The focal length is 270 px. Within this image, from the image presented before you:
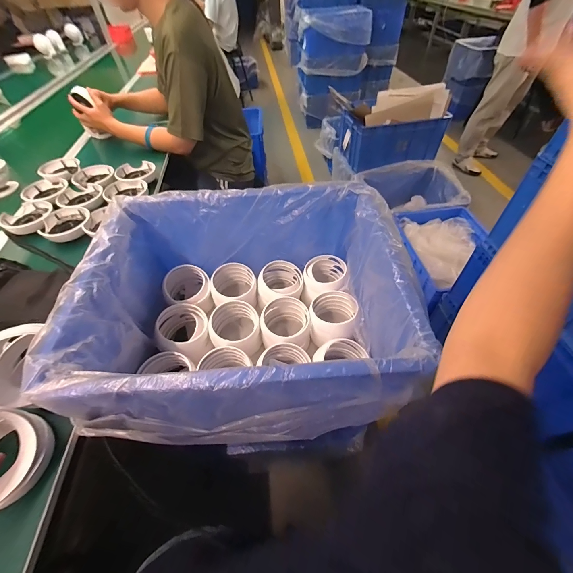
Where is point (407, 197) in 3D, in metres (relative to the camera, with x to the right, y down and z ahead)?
(0.827, -0.609, 1.839)

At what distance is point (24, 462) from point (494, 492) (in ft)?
1.907

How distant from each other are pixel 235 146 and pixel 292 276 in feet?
2.238

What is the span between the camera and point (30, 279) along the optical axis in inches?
20.91

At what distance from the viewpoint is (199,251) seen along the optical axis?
682mm

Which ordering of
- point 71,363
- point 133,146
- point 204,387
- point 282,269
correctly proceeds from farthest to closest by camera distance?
point 133,146
point 282,269
point 71,363
point 204,387

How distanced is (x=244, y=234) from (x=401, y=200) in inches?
62.14

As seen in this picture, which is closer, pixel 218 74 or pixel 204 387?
pixel 204 387

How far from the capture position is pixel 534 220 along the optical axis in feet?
0.759

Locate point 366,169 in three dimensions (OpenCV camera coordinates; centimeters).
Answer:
(49.9, -73.4, 168.8)

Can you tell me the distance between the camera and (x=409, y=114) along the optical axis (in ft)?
4.909

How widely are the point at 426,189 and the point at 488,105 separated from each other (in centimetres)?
78.5

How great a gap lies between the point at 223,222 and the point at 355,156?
1365mm

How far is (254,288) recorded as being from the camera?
0.681m

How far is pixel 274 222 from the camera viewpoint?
62.1 cm

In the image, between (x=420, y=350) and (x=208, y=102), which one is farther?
(x=208, y=102)

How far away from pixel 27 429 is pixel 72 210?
57.6cm

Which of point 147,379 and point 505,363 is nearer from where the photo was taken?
point 505,363

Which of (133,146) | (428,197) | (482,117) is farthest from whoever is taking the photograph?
(482,117)

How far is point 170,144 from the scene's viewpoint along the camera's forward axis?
978 millimetres

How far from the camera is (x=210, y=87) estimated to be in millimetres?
916

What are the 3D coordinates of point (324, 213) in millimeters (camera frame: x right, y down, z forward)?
(86, -166, 616)

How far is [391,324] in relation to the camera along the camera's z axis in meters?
0.449
